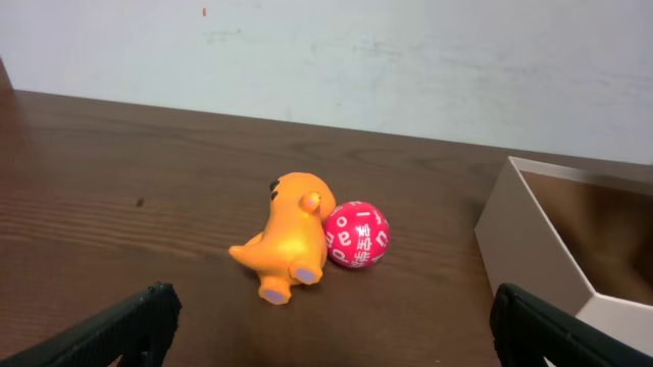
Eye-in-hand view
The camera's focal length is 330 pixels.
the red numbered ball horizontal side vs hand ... Right
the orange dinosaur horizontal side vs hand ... Left
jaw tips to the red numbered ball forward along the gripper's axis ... 174 mm
